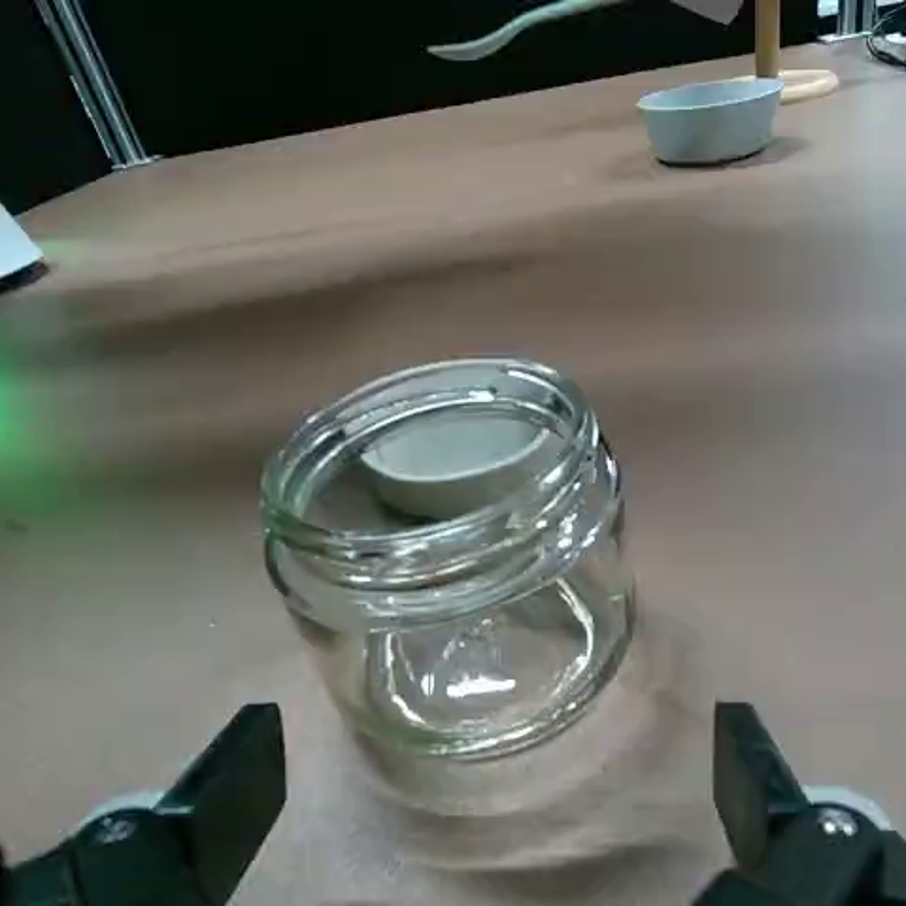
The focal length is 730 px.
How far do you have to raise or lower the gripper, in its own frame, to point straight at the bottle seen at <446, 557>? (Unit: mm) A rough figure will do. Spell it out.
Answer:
up thirty-five millimetres
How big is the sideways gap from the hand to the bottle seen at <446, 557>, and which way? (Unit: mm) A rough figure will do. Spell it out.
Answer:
left eleven millimetres
